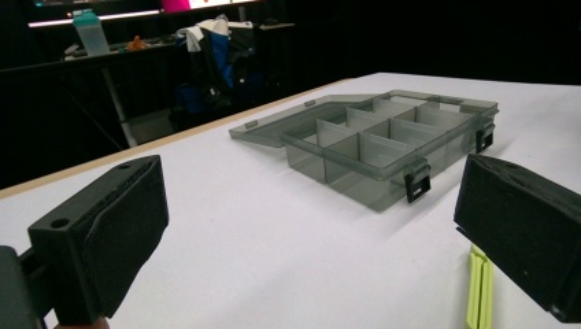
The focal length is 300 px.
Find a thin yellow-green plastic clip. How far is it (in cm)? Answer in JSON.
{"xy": [478, 313], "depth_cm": 15.0}
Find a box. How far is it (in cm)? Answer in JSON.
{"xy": [370, 143], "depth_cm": 28.1}
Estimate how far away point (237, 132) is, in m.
0.418
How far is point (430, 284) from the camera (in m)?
0.172
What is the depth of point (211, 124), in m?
0.500
